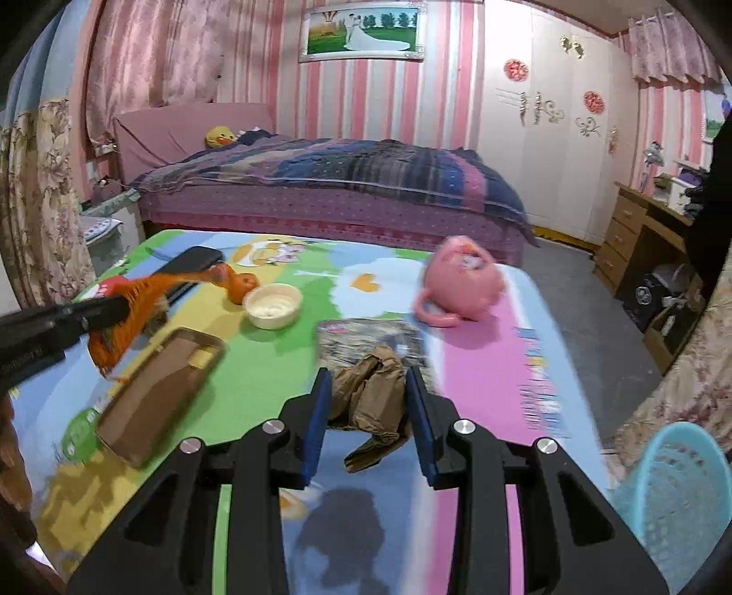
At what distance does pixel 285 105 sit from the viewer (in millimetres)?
2542

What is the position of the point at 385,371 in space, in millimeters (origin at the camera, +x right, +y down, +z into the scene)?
(8, 30, 116)

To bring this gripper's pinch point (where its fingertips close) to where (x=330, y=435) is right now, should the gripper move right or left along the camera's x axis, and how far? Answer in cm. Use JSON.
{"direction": "left", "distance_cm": 2.7}

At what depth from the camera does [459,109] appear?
7.295ft

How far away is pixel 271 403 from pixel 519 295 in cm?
32.1

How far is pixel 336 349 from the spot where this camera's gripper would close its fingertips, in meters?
0.109

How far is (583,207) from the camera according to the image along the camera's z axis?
185.7cm

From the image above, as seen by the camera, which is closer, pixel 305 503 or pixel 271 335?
pixel 305 503

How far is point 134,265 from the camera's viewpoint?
0.365 meters

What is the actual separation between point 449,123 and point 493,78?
2.670ft

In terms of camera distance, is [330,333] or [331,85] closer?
[330,333]

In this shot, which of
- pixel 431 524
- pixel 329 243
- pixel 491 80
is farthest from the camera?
pixel 491 80

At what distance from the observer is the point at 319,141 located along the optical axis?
7.213 feet

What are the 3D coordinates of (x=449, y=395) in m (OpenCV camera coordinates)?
(0.067, 0.077, 0.214)

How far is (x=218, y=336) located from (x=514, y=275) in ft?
1.305

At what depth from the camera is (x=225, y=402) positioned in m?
0.195

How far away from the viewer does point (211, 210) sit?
1.169 meters

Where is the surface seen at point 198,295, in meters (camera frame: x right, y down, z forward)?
(-0.211, -0.006, 0.309)

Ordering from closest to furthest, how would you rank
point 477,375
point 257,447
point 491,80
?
point 257,447 → point 477,375 → point 491,80

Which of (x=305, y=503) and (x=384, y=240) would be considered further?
(x=384, y=240)

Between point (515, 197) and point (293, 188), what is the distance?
867mm

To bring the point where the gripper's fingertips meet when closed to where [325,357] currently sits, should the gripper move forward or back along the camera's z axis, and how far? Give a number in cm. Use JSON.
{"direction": "forward", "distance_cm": 9.8}

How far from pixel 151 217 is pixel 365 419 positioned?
1.844 metres

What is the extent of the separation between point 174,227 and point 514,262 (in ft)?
5.524

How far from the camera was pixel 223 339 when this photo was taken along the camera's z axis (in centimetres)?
25.2

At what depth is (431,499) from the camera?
0.145 metres

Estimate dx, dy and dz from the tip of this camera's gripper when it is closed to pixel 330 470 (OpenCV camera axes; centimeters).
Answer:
(-2.5, 7.5, 3.1)
